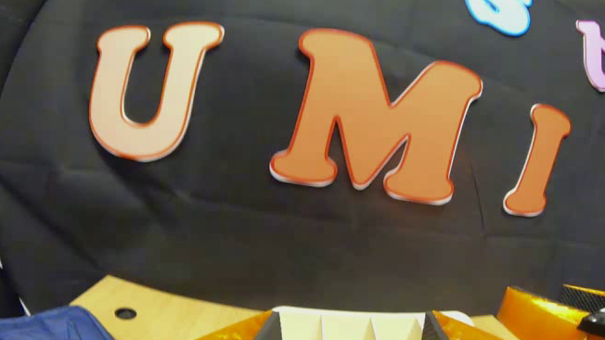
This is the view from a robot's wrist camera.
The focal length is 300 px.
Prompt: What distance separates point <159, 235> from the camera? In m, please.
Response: approx. 0.618 meters

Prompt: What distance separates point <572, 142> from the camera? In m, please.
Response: approx. 0.502 meters

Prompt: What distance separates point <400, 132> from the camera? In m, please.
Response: approx. 0.530 meters

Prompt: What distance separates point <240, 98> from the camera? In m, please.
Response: approx. 0.537 meters

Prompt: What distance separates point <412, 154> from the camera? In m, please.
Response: approx. 0.536 meters

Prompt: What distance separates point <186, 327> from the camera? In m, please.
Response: approx. 0.545 meters

